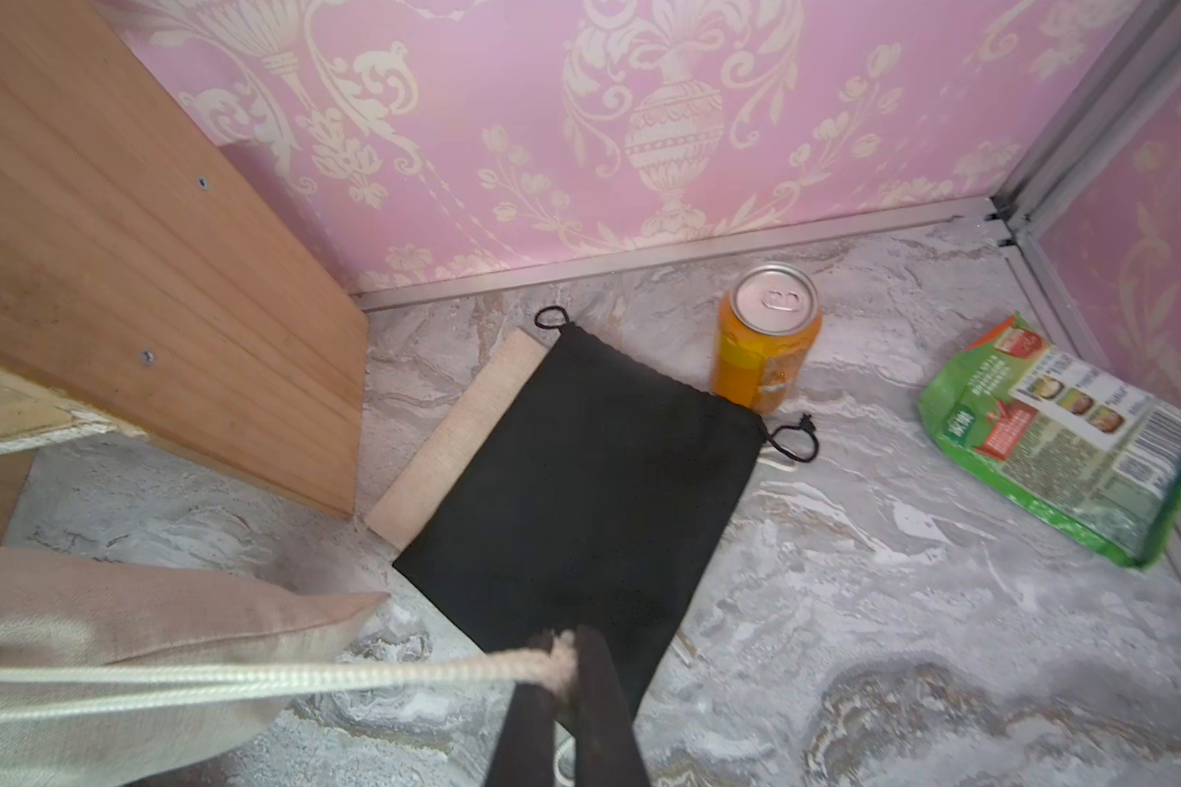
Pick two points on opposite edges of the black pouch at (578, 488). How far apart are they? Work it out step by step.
Actual size ≈ 19.5 cm
Endpoints: (492, 430), (702, 571)
Size in pixels = √((702 - 492)² + (571 - 430)²) = 253 px
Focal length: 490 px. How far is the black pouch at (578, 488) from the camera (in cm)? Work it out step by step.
Depth = focal length × actual size / size in pixels = 490 × 19.5 / 253 = 37.8 cm
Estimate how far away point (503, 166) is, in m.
0.424
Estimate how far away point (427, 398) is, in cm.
47.0
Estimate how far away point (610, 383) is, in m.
0.419
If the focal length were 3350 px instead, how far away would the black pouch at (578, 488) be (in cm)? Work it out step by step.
Depth = focal length × actual size / size in pixels = 3350 × 19.5 / 253 = 258.2 cm
